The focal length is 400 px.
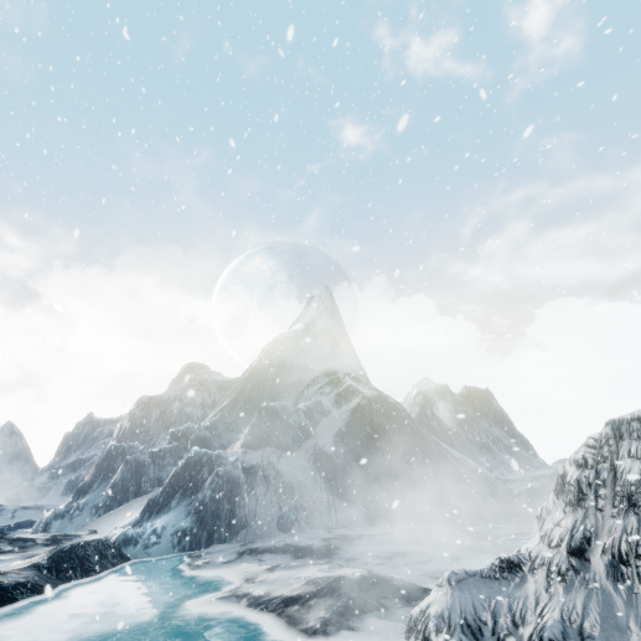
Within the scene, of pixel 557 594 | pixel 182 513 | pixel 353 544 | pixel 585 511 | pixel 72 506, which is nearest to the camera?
pixel 557 594

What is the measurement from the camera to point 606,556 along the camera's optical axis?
828cm

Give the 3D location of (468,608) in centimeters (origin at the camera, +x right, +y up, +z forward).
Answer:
(319, -633, 841)

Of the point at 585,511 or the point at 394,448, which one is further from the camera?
the point at 394,448

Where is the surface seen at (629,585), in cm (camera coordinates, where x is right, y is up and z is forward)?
(609, -532, 774)

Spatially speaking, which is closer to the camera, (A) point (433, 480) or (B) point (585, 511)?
(B) point (585, 511)

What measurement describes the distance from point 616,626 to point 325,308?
190ft

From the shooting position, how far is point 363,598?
10363 millimetres

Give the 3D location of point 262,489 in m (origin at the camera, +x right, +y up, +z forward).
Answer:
(-4.26, -12.46, 28.04)

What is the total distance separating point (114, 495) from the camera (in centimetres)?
3289

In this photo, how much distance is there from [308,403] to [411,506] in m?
13.9

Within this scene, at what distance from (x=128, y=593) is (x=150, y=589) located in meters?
0.80

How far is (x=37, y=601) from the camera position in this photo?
13260mm

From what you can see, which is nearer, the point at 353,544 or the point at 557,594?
the point at 557,594

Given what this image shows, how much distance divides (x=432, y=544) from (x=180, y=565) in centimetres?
1204

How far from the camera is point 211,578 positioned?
607 inches

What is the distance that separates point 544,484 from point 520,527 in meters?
14.5

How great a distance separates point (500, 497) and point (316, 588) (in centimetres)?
2639

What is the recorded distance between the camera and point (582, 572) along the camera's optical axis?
8367 mm

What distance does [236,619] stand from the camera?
423 inches

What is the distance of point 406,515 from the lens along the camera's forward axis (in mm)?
26833

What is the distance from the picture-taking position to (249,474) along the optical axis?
2922cm

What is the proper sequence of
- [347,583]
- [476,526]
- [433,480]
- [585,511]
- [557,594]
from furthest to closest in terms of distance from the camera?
[433,480], [476,526], [347,583], [585,511], [557,594]
